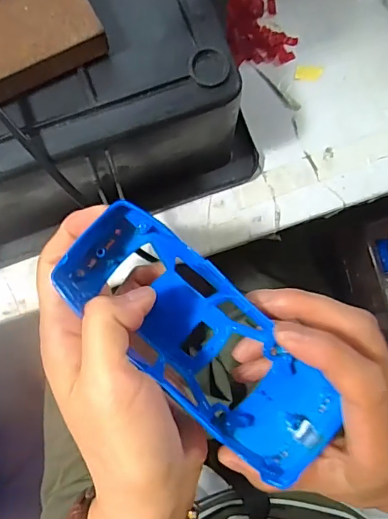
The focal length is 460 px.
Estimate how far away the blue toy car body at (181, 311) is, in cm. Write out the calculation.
Edge pixels: (83, 231), (323, 450)
True span ≈ 14.5 cm
Apparent span = √((323 − 83)² + (450 − 231)²) = 325 px
Distance = focal length × true span ÷ apparent span = 460 × 14.5 ÷ 325 = 20.5 cm
